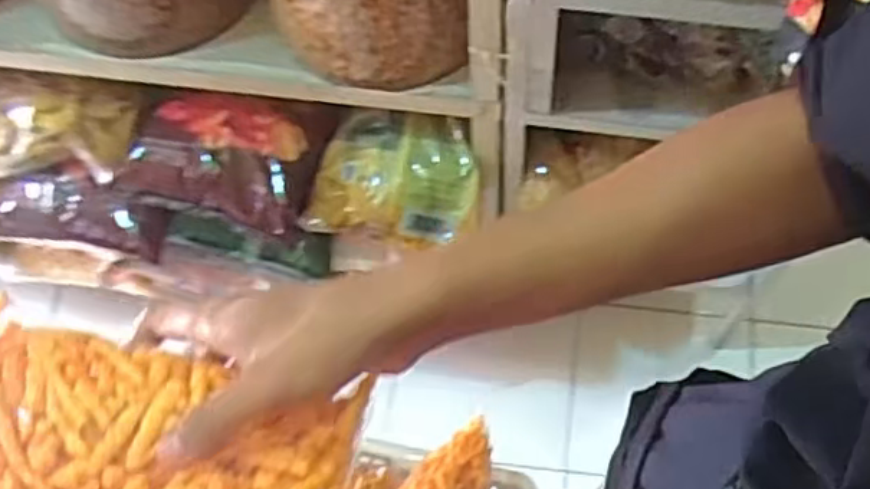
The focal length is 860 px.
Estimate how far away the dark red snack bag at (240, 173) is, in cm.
100.7
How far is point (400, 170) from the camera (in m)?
1.002
